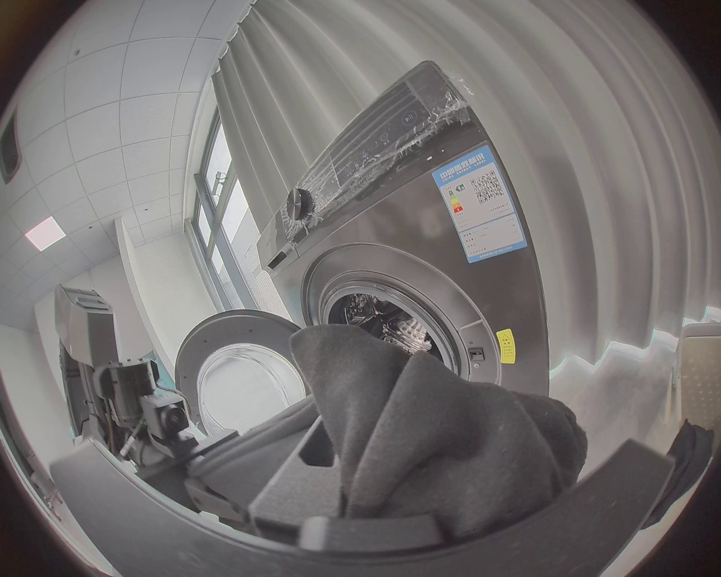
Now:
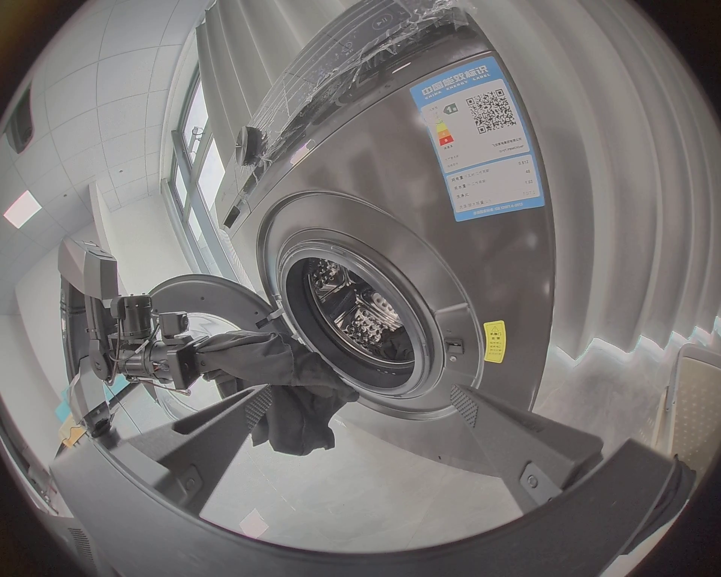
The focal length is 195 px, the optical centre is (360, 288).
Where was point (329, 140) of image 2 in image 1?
[372, 207]
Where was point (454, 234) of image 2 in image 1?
[468, 272]
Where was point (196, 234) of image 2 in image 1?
[219, 270]
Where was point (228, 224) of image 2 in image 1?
[271, 266]
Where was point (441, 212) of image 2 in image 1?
[457, 257]
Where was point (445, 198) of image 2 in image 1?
[460, 248]
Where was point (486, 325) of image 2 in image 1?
[498, 334]
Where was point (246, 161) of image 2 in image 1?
[299, 217]
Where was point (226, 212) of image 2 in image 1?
[271, 255]
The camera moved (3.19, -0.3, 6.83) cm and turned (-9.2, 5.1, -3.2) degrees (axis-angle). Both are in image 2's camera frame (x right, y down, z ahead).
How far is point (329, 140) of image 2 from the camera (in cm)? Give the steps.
Same point in image 1: (372, 207)
Lens distortion: too large to triangulate
Depth ≈ 15.8 cm
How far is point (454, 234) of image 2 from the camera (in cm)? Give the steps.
Same point in image 1: (468, 272)
Lens distortion: too large to triangulate
Depth ≈ 14.4 cm
